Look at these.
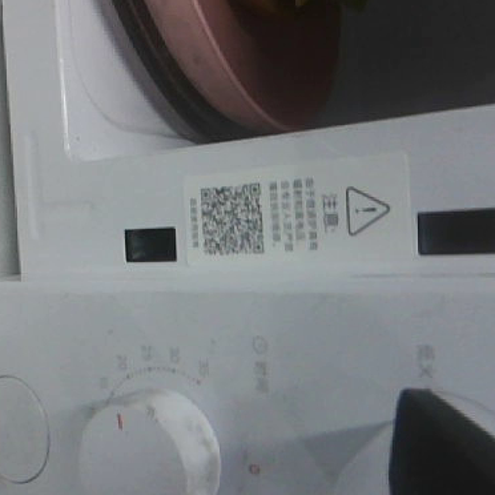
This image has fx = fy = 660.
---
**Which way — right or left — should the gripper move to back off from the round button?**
Right.

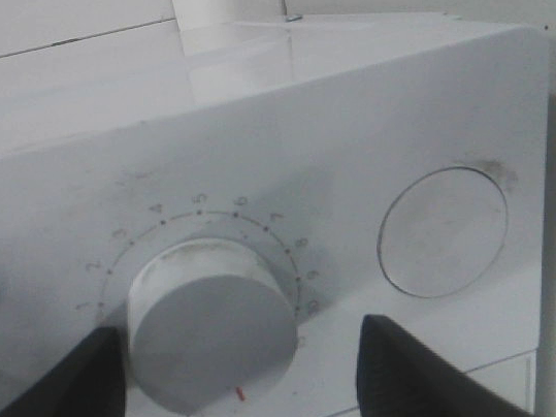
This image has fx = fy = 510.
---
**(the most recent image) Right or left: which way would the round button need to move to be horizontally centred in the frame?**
Left.

